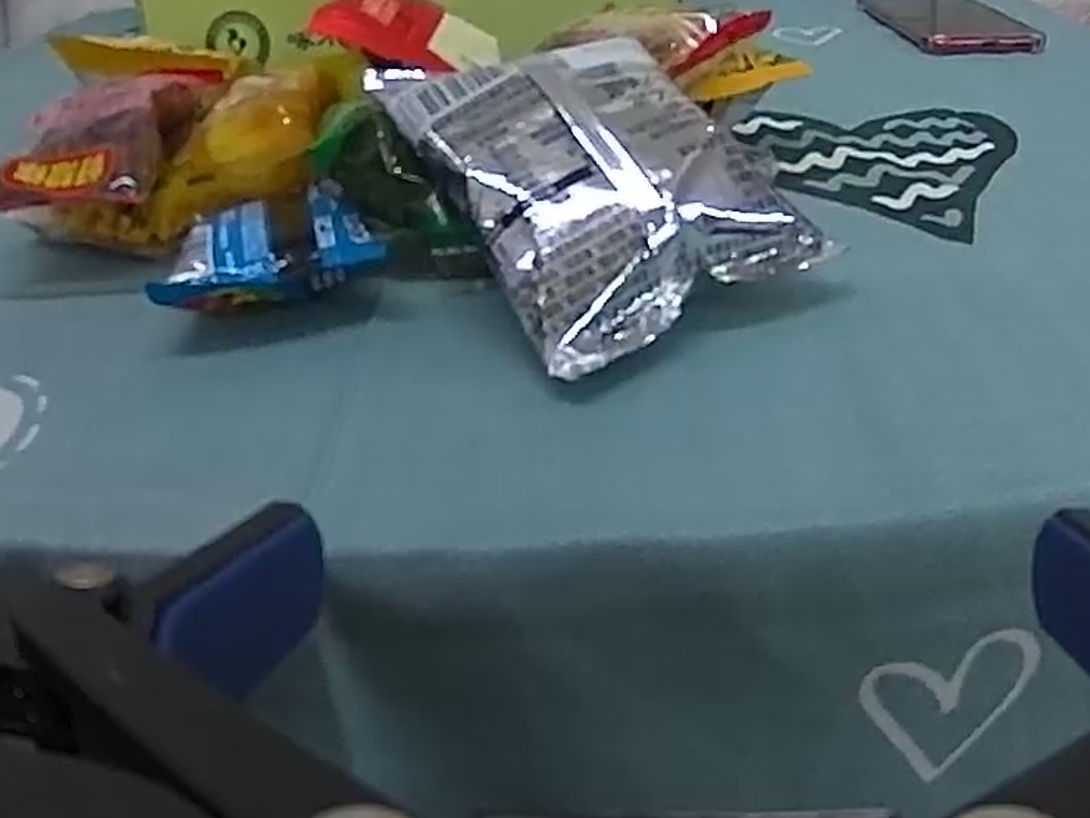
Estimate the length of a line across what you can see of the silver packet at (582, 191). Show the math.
True size ≈ 7.4 cm
Opposite edges: (485, 252), (708, 115)
Apparent size = √((708 - 485)² + (252 - 115)²) = 262 px
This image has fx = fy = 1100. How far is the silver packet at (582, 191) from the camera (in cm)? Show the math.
Distance = focal length · true size / apparent size = 1100 · 7.4 / 262 = 31.1 cm
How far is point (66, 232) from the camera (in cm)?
36.6
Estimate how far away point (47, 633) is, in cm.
7.2
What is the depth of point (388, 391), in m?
0.279
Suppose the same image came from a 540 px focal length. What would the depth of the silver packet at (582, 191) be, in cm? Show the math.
Distance = focal length · true size / apparent size = 540 · 7.4 / 262 = 15.3 cm
